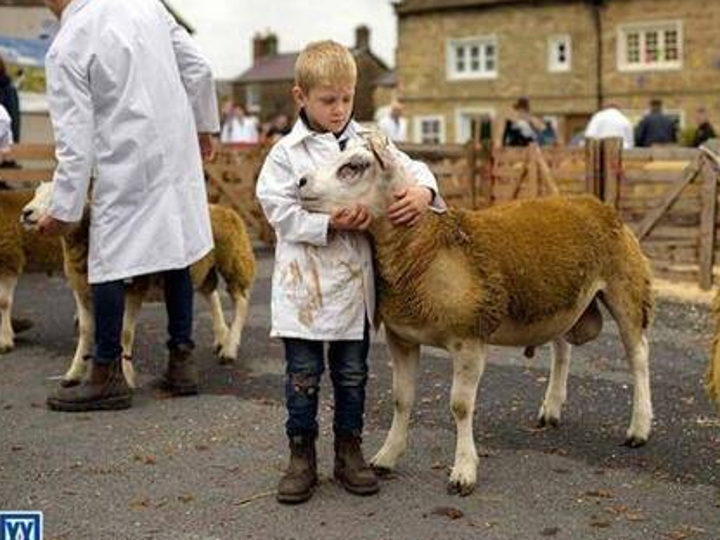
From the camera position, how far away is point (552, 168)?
43.7 feet

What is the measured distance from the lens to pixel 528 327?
4.79 m

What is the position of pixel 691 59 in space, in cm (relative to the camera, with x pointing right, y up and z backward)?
(1016, 644, -2834)

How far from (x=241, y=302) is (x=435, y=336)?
343 cm

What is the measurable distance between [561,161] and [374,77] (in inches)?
2002

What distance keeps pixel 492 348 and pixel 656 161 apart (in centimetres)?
554

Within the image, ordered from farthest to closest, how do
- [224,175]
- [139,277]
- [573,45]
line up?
[573,45] > [224,175] > [139,277]

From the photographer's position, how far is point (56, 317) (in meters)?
9.22

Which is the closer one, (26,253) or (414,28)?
(26,253)

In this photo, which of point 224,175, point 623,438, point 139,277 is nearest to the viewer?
point 623,438

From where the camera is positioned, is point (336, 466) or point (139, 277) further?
point (139, 277)

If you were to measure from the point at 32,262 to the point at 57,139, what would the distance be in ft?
8.53

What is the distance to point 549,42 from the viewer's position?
31.5 metres

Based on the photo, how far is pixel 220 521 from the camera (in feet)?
13.8

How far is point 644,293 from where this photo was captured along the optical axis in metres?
5.39

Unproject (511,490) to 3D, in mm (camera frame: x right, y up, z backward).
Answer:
(723, -1051, -4502)

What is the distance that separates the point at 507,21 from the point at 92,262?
94.1 ft

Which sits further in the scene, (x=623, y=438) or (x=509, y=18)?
(x=509, y=18)

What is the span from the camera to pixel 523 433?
5443 mm

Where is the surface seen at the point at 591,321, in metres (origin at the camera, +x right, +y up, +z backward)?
(1.35, -0.30, -5.47)

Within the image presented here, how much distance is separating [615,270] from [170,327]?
2924 millimetres

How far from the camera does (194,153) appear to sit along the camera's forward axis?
6019 mm

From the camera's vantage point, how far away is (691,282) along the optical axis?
11521 millimetres
